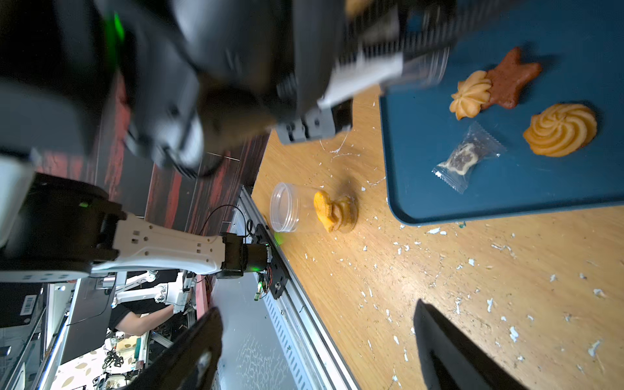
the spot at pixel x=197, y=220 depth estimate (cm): 75.3
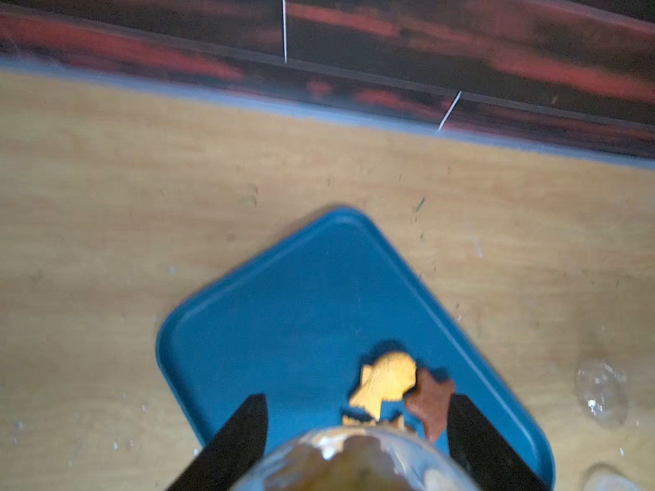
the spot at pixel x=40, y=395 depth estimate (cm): 22.3
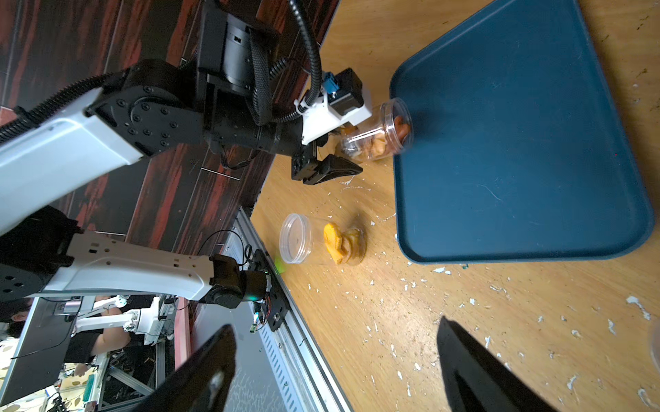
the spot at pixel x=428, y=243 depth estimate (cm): 30.4
